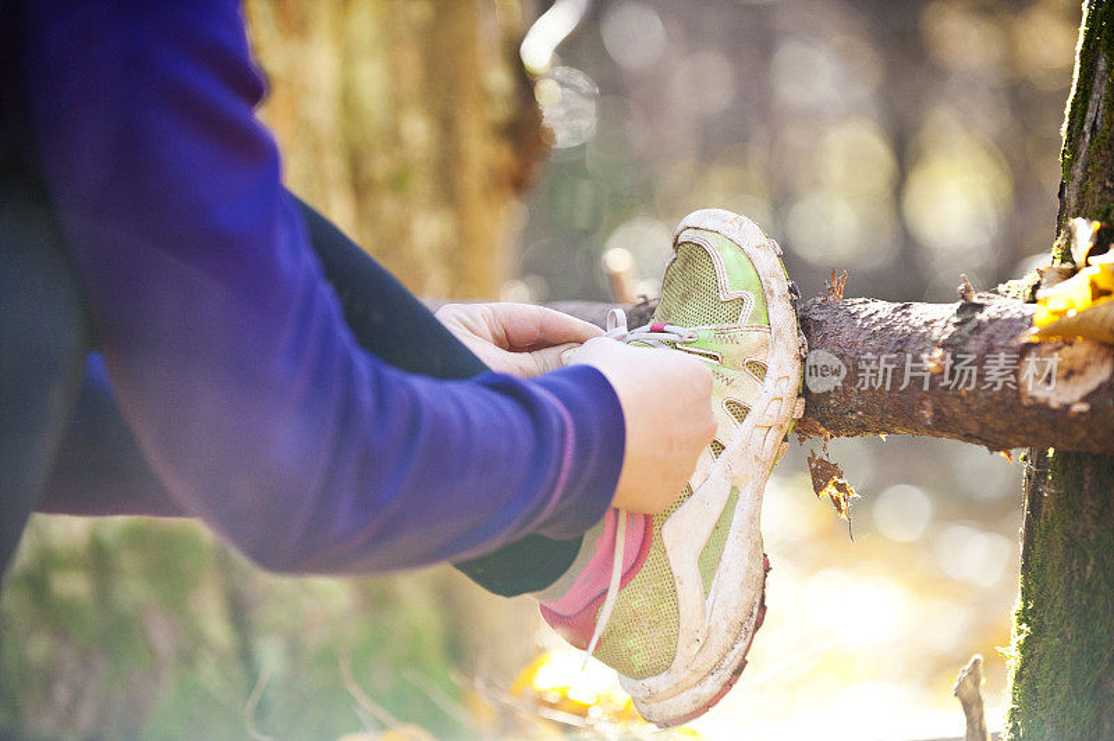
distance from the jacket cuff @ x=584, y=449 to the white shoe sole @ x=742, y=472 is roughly 187 mm
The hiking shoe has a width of 80 mm.
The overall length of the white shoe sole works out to 264 mm.
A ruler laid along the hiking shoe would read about 277 mm.
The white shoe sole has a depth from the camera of 681 mm.
